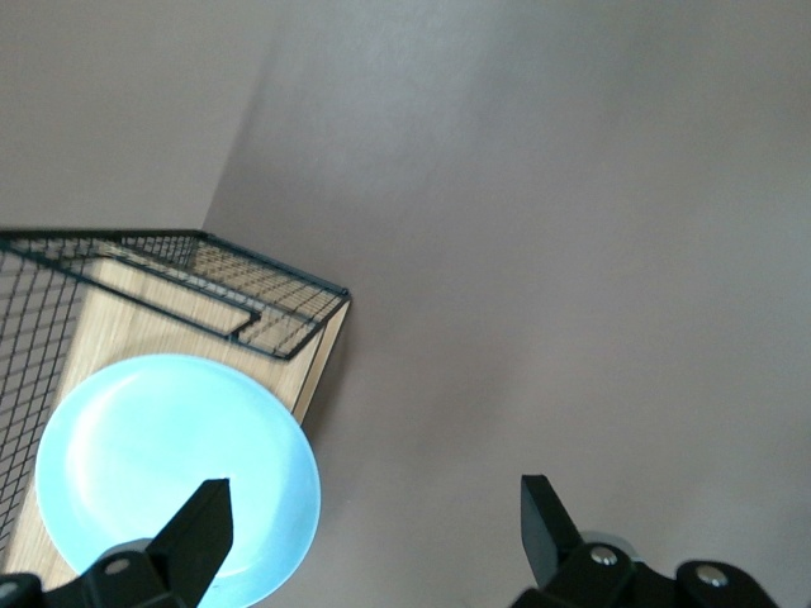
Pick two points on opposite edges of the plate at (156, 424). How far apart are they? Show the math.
Real span ≈ 18.1 cm
Opposite edges: (42, 437), (318, 516)
Span in pixels = √((318 - 42)² + (516 - 437)²) = 287 px
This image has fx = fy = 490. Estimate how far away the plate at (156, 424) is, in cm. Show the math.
Depth = focal length × real span / span in pixels = 490 × 18.1 / 287 = 30.9 cm
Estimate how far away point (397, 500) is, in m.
0.514
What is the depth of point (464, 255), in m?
0.469
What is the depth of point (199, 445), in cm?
32.4
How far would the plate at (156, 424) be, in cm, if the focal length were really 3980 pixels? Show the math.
Depth = focal length × real span / span in pixels = 3980 × 18.1 / 287 = 251.0 cm
